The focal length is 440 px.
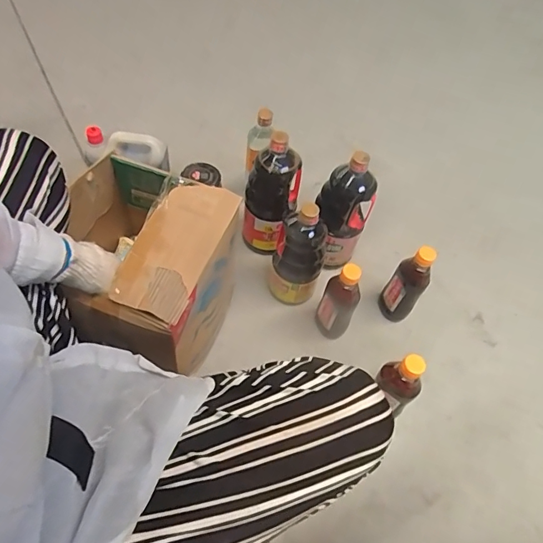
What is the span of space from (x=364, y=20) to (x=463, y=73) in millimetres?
395

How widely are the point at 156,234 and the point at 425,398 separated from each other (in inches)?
23.01

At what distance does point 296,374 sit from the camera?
45.9cm

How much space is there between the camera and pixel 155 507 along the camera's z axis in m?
0.389

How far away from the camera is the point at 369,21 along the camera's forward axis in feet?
5.107

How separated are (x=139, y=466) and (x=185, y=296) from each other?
244mm

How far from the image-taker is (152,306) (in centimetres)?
57.4

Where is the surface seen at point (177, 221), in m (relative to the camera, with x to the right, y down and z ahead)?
(-0.139, -0.074, 0.651)

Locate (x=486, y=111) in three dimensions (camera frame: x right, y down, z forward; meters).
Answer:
(0.736, -0.548, 1.506)

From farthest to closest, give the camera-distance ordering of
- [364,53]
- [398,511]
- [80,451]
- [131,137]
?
[364,53]
[131,137]
[398,511]
[80,451]

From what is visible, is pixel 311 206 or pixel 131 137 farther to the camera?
pixel 131 137

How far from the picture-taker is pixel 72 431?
376 mm

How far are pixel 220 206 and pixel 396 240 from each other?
0.529 m

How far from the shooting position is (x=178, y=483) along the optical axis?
1.300ft

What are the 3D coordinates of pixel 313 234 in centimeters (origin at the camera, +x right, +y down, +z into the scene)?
(7.8, -6.8, 80.9)

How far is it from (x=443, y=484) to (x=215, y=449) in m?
0.536

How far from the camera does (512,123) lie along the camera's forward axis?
4.842 ft

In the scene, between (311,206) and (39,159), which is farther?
(311,206)

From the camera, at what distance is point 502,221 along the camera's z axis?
1.096 m

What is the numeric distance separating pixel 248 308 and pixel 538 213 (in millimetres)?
779

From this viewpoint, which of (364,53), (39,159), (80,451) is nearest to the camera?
(80,451)

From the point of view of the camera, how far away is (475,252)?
1049 mm

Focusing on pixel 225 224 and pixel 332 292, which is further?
pixel 332 292
